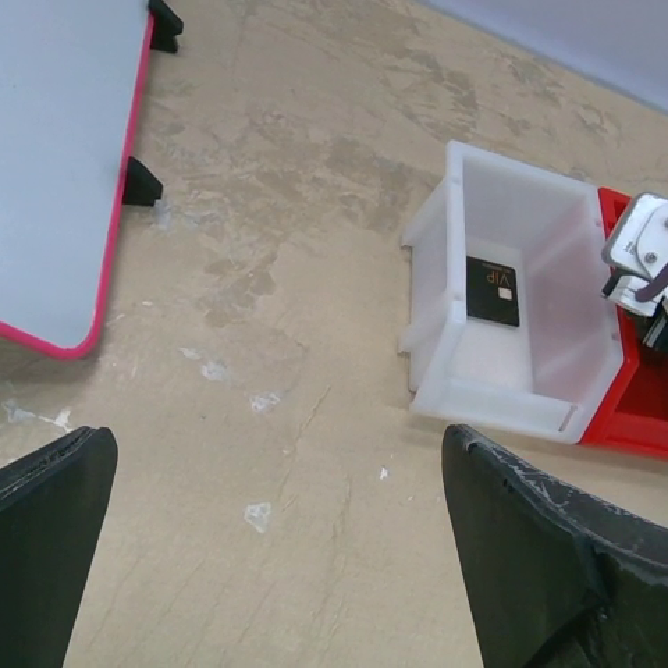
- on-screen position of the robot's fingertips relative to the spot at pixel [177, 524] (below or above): Above.
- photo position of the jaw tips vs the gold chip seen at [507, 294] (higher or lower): Lower.
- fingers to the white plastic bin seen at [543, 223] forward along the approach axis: 29 centimeters.
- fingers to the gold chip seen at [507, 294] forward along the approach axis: 25 centimeters.
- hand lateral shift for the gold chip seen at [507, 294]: 16 centimeters right.
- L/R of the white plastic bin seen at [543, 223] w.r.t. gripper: Right.
